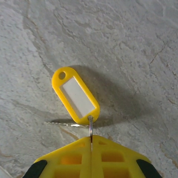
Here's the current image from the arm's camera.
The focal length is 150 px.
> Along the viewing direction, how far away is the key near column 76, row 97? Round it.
0.11 m
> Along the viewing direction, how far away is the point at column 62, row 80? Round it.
0.11 m
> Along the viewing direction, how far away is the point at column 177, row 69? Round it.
0.11 m
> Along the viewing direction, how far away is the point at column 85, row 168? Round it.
0.06 m
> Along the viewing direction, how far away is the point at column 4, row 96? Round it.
0.12 m
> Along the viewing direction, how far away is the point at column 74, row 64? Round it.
0.11 m
